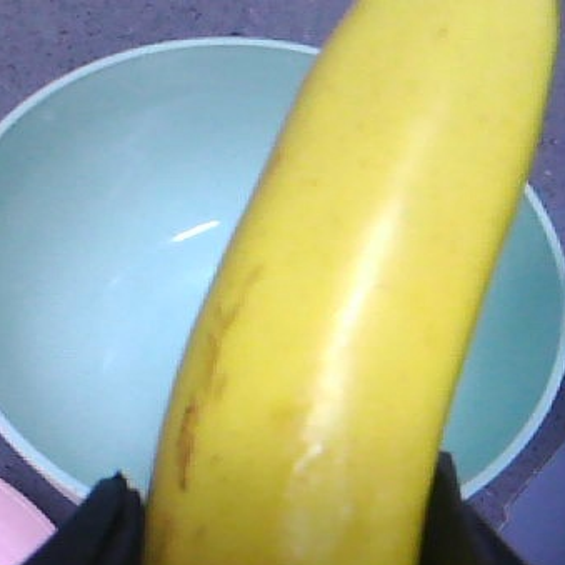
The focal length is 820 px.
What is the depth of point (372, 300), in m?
0.102
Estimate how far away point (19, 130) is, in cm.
27.0
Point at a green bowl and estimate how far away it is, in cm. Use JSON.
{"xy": [95, 209], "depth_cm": 31.7}
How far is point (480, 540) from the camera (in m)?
0.101
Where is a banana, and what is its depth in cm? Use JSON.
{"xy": [325, 357], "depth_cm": 10.0}
